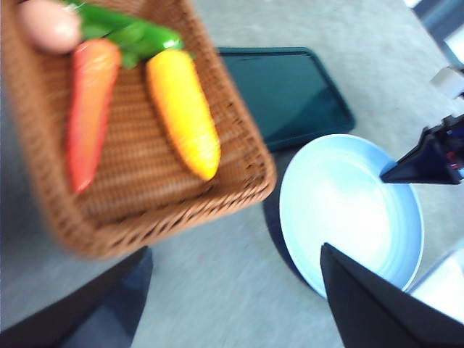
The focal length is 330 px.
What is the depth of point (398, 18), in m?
0.87
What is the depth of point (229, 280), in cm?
32.3
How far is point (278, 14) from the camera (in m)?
0.59
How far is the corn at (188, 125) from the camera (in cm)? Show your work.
Physical span ≈ 13.8 cm
Edges: (163, 51), (207, 179)
Span in the image = √((207 − 163)² + (179 − 51)²) = 135 px
Depth = focal length × physical span / span in the image = 330 × 13.8 / 135 = 33.7 cm
